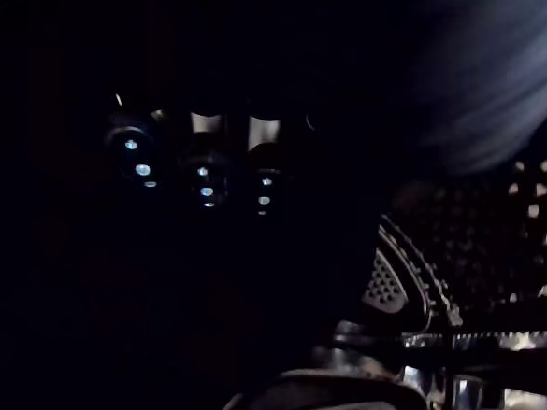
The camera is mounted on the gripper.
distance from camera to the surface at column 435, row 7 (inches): 4
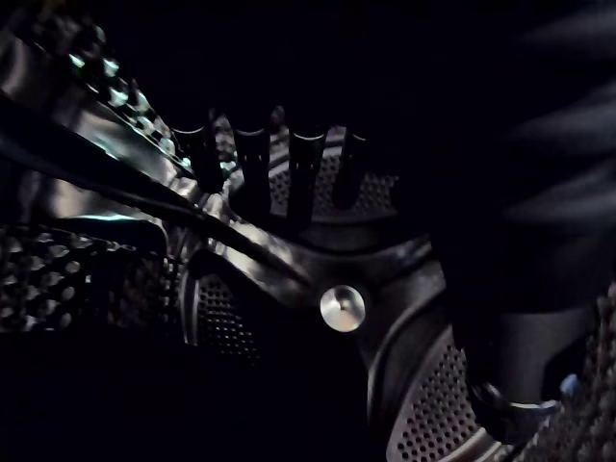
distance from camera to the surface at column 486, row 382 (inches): 3
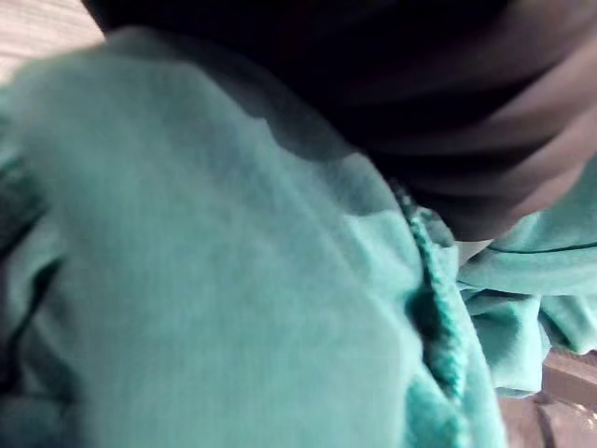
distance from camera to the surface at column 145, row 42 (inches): 2
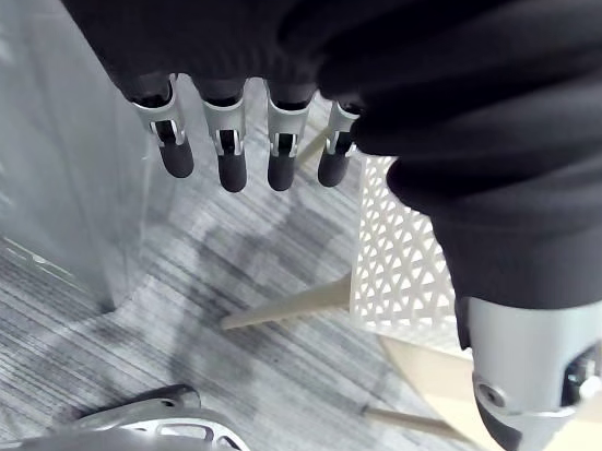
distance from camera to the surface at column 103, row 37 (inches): 3
